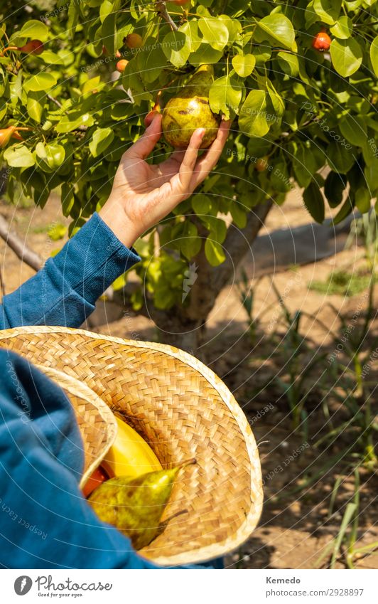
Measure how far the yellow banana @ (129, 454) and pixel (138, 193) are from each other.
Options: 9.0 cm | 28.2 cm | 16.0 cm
28.2 cm
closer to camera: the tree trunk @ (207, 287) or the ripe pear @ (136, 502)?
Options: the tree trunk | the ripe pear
the ripe pear
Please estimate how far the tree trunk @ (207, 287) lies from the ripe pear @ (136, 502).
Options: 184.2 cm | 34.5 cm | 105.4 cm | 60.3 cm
60.3 cm
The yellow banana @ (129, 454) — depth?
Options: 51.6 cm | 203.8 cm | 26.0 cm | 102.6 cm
102.6 cm
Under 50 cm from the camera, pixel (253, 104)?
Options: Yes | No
No
